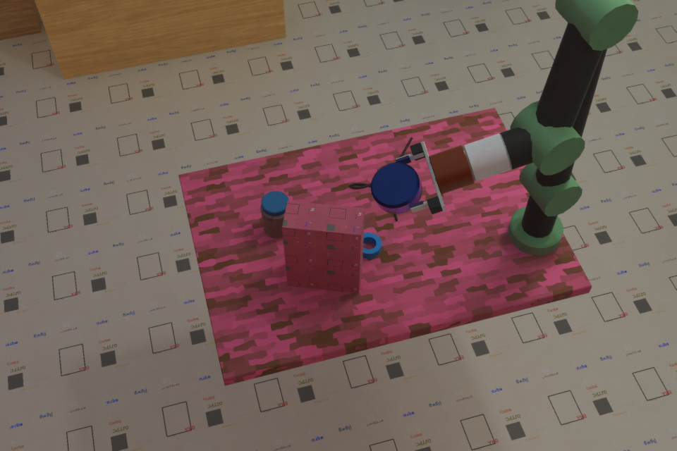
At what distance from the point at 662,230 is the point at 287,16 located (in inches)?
66.14

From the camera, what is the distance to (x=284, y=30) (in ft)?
10.711

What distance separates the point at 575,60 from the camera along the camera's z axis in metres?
1.278

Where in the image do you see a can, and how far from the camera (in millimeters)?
(396, 187), 1393 millimeters

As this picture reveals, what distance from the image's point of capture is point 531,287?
1694 millimetres

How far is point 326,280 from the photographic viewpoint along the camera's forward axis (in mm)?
1660

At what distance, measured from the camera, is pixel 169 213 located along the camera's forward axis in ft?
9.127

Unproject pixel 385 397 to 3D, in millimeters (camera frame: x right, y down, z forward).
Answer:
(136, 498, 2388)

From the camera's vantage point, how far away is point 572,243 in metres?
2.706

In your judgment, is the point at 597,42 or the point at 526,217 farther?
the point at 526,217

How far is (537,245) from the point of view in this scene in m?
1.714

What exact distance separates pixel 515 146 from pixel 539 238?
1.401 ft

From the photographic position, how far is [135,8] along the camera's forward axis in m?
2.990

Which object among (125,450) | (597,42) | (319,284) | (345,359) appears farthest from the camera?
(345,359)

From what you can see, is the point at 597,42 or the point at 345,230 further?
the point at 345,230

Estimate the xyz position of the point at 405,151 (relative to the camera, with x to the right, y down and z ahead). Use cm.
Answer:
(15.4, -17.1, 190.8)

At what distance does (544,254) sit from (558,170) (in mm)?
396

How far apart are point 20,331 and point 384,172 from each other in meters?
1.581
